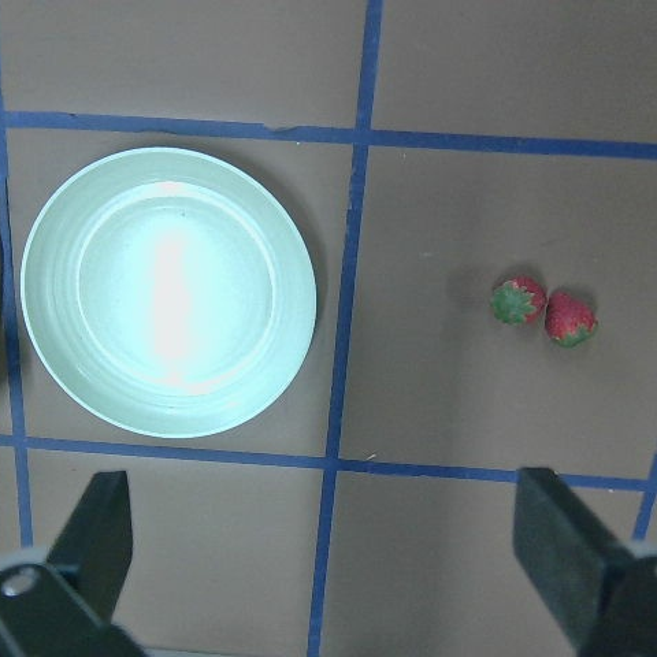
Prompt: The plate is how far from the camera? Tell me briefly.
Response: That's 0.437 metres.

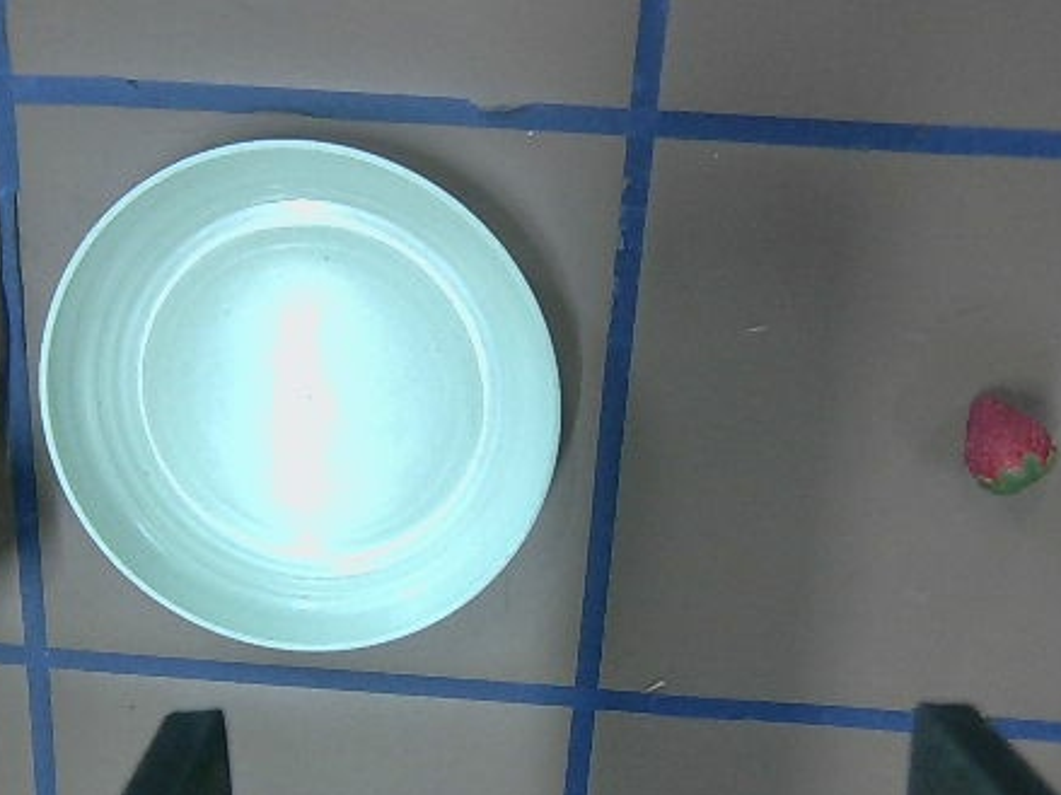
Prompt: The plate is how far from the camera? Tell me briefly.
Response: That's 0.438 metres.

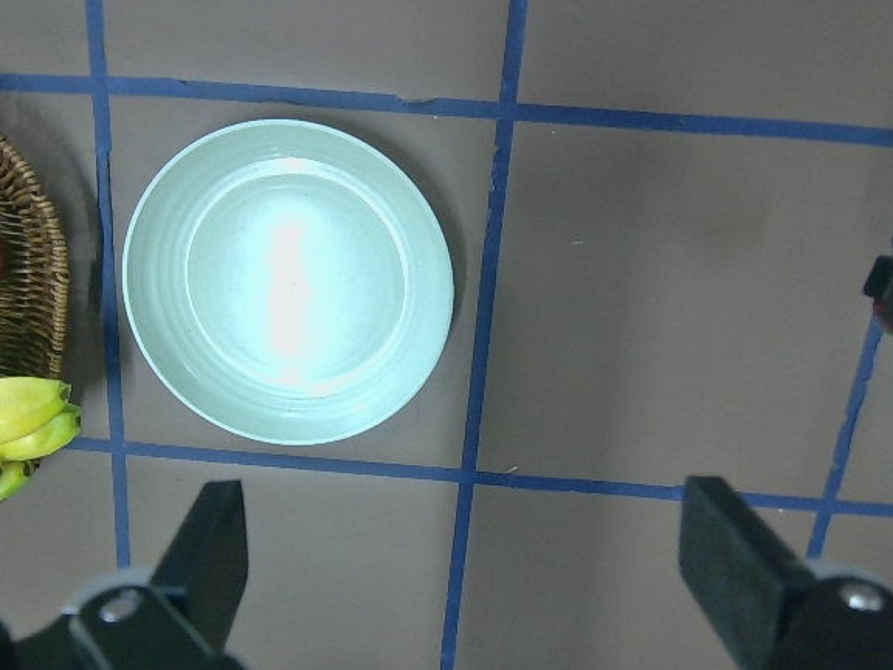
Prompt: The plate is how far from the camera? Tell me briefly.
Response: That's 0.441 metres.

